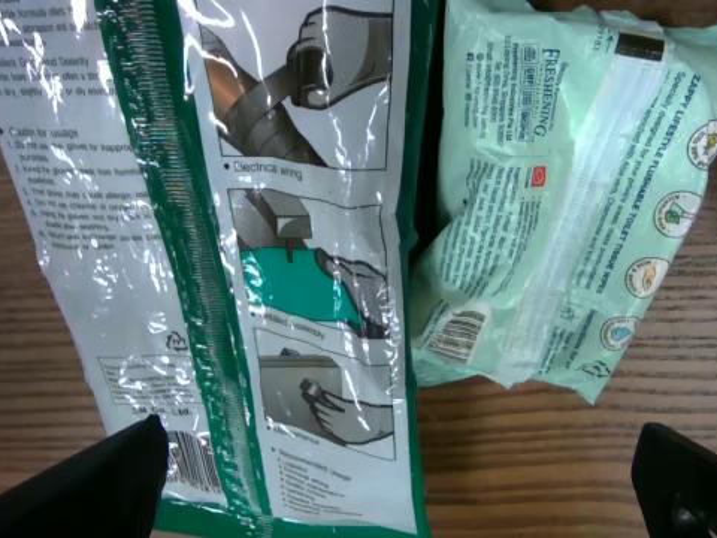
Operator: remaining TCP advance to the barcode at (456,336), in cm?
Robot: 5.4 cm in the pointing direction.
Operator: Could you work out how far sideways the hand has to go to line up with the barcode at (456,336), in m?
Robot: Looks like 0.017 m to the right.
